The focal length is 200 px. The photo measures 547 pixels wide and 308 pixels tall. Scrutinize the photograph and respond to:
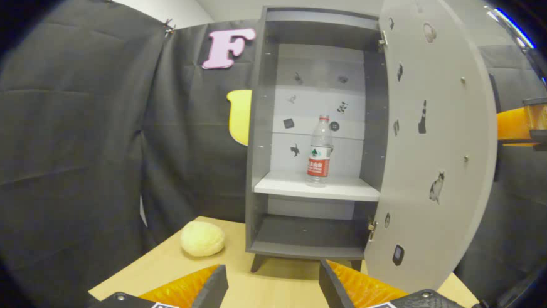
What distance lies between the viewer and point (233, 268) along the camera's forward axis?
0.600 m

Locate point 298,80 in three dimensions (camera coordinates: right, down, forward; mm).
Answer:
(102, -349, 782)

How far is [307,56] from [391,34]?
1.453 ft

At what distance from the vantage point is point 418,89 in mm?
301

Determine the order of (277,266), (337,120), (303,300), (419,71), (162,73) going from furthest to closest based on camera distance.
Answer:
(162,73) → (337,120) → (277,266) → (303,300) → (419,71)

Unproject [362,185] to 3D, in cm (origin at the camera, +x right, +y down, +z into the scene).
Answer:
(30.2, 11.6, 62.5)

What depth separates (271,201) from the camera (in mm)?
791

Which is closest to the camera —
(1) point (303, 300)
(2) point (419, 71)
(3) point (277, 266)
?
(2) point (419, 71)

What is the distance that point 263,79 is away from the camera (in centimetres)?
55.6

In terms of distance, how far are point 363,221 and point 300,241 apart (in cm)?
22.9

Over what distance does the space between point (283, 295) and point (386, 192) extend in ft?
1.514

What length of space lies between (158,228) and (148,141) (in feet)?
1.996

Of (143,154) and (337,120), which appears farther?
(143,154)

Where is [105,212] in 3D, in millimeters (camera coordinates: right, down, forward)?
(-876, 320, 725)

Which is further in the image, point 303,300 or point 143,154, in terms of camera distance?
point 143,154

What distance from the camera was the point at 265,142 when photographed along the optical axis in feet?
2.162

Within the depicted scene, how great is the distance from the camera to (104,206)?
2.381 ft

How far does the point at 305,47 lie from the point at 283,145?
506 millimetres

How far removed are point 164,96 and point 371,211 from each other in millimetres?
1180

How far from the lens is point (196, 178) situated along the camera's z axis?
99.0 cm

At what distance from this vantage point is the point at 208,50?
3.279ft

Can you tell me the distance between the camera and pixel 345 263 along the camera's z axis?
62.9 cm

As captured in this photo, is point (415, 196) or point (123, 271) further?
point (123, 271)
